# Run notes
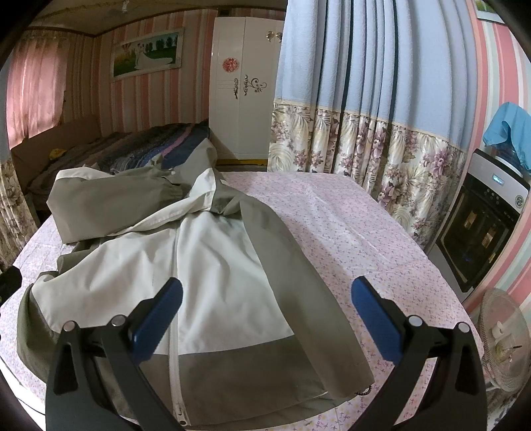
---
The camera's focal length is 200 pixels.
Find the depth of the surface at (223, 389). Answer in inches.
about 5.8 inches

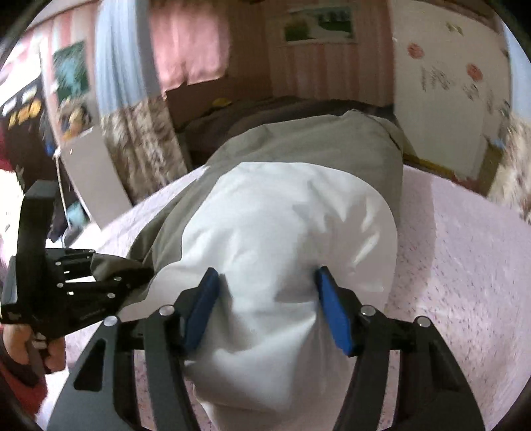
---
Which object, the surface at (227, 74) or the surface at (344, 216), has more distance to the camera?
the surface at (227, 74)

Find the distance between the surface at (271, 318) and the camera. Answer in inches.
about 3.6 inches

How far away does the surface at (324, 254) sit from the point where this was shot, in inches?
about 4.9 inches

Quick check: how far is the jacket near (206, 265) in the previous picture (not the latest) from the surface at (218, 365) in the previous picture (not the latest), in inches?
about 5.4 inches

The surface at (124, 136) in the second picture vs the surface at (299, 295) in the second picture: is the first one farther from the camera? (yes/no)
yes

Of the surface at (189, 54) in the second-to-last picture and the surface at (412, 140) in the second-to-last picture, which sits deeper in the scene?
the surface at (189, 54) in the second-to-last picture

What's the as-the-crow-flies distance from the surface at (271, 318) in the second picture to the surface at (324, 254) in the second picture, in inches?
about 2.1 inches

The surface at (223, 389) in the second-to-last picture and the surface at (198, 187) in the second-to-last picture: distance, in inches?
about 14.3 inches

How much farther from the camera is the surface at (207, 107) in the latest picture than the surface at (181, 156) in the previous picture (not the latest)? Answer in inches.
38.9 inches

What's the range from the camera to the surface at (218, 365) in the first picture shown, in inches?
about 6.7 inches

